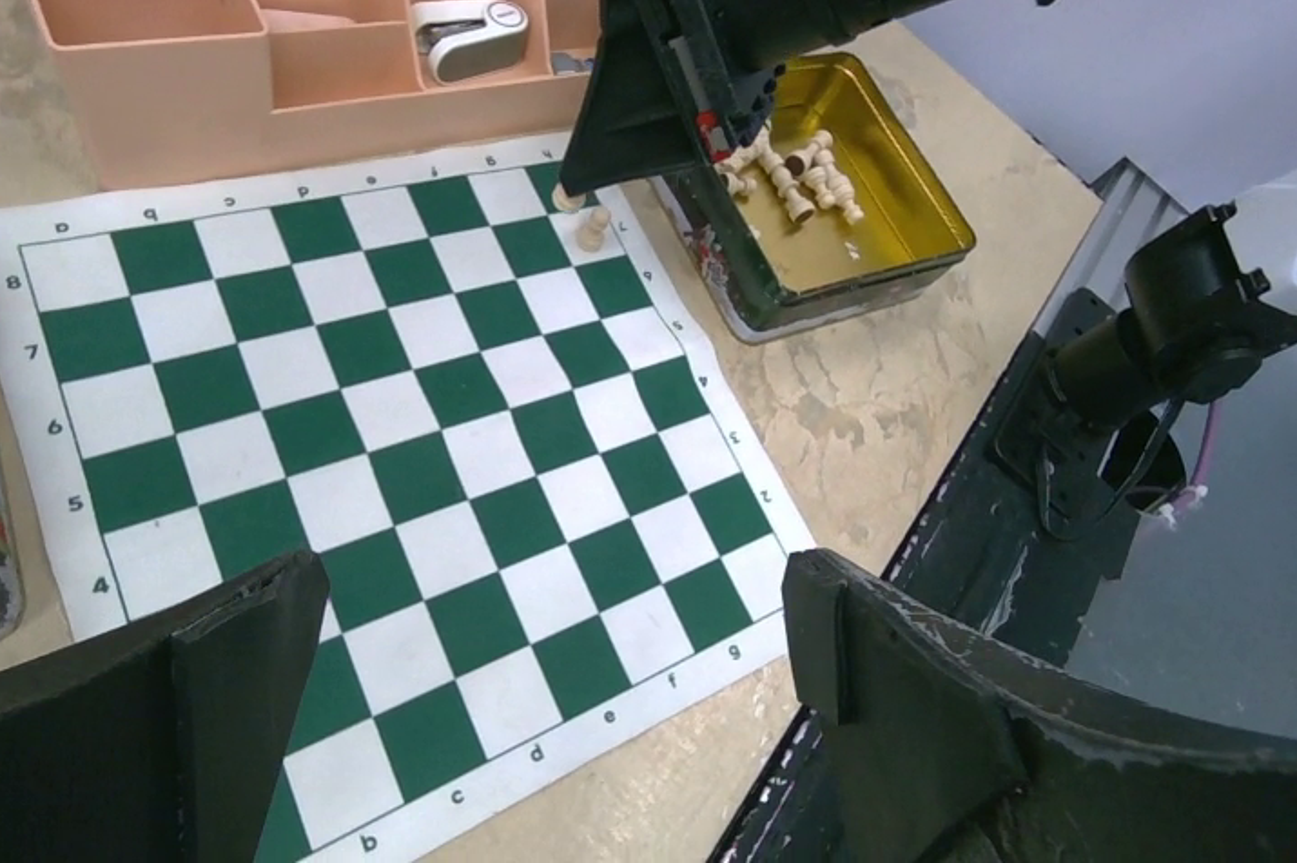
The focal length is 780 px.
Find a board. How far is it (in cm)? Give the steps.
Pixel: (329, 356)
Endpoints: (65, 607), (673, 287)
Size in the image = √((673 - 65)² + (607 - 287)²) = 687 px
Physical size ≈ 33.7 cm
Depth = focal length × physical size / size in the image = 780 × 33.7 / 687 = 38.3 cm
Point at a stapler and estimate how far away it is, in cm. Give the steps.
Pixel: (483, 37)
Endpoints: (418, 44), (527, 34)
Size in the image = √((527 - 418)² + (44 - 34)²) = 109 px
Physical size ≈ 6.1 cm
Depth = focal length × physical size / size in the image = 780 × 6.1 / 109 = 43.7 cm
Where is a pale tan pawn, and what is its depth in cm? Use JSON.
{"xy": [595, 223], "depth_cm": 44.2}
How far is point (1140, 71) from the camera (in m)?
0.641
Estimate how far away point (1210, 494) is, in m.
0.541
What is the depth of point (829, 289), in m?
0.438
